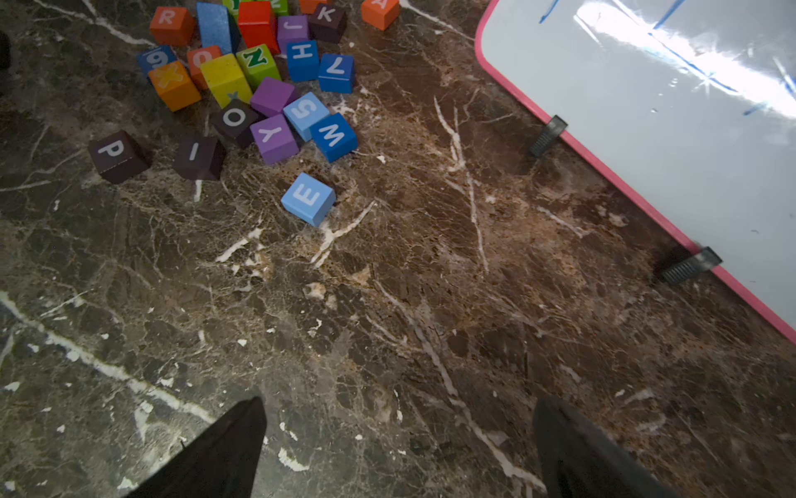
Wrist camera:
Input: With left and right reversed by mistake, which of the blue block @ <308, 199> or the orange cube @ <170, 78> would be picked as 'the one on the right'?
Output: the orange cube
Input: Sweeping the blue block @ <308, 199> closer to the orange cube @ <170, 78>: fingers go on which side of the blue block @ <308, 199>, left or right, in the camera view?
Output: right
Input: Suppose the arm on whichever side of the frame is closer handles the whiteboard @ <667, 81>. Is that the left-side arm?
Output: no
